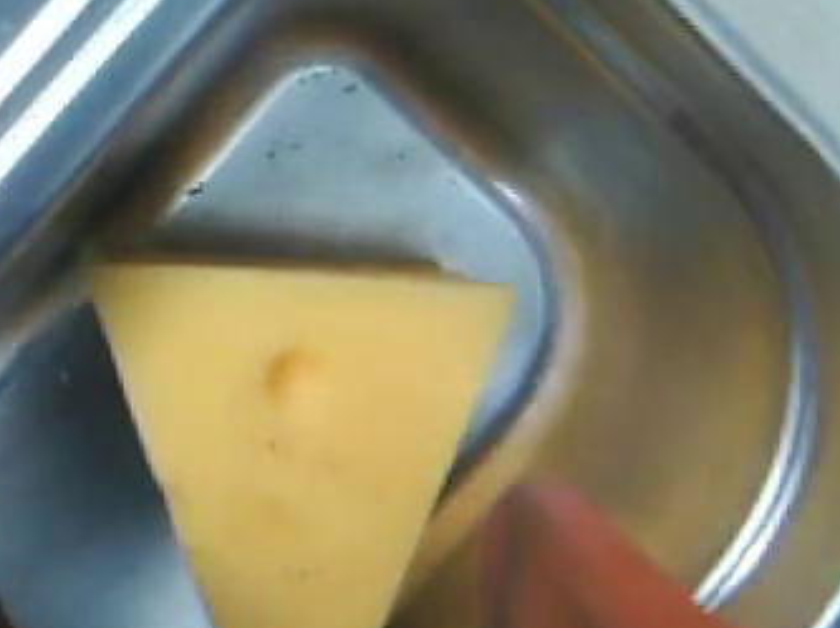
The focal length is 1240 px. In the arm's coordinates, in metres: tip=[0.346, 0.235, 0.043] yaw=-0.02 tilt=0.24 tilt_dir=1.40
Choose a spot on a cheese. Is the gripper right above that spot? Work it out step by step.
Cheese: pixel (303, 457)
Going straight down, the gripper lands at: (232, 480)
Gap right in the picture ≈ 0.009 m
Gap up in the picture ≈ 0.003 m
Picture right, in the arm's axes = (cos(yaw), sin(yaw)) = (cos(-0.02), sin(-0.02)) = (1.000, -0.020)
Picture up, in the arm's axes = (-sin(yaw), cos(yaw)) = (0.020, 1.000)
Move = gap right × picture right + gap up × picture up = 0.009 × (1.000, -0.020) + 0.003 × (0.020, 1.000) = (0.009, 0.003) m
Goal = tip + move = (0.346, 0.235) + (0.009, 0.003) = (0.355, 0.238) m
Length of the move = √(0.009² + 0.003²) = 0.009 m
Lined up (within 0.02 m)? 0.009 < 0.02, so yes
